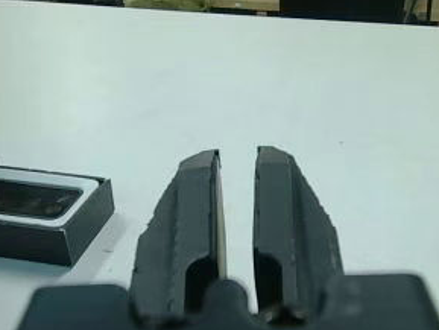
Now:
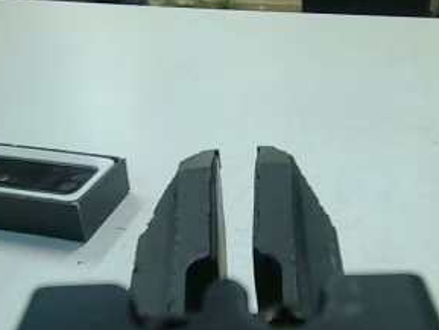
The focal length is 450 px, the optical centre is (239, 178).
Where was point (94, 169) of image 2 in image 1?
[80, 191]
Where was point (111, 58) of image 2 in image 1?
[90, 65]
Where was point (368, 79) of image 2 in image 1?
[346, 90]
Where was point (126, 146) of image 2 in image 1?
[108, 164]
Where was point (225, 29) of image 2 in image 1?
[204, 35]
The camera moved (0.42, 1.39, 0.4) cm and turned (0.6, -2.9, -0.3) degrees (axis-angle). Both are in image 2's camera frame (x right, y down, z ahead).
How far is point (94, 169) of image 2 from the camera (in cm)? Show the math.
Match in image 1: (80, 191)
Lens distortion: small
Corrected for the turn = (80, 191) rotated by (-0.6, 2.9, 0.3) degrees = (105, 195)
Disparity in y = 195 - 169 = 26 px
Pixels from centre = 195 - 178 = 17 px
Depth = (focal length * move down - pixels from centre * move ahead) / disparity = (450 * 1.39 - 17 * 0.4) / 26 = (625.5 - 6.8) / 26 = 618.7 / 26 = 23.8 cm
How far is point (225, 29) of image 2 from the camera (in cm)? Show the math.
Match in image 1: (204, 35)
Lens distortion: small
Corrected for the turn = (204, 35) rotated by (-0.6, 2.9, 0.3) degrees = (228, 40)
Disparity in y = 40 - 29 = 11 px
Pixels from centre = 40 - 178 = -138 px
Depth = (focal length * move down - pixels from centre * move ahead) / disparity = (450 * 1.39 - (-138) * 0.4) / 11 = (625.5 - (-55.2)) / 11 = 680.7 / 11 = 61.9 cm
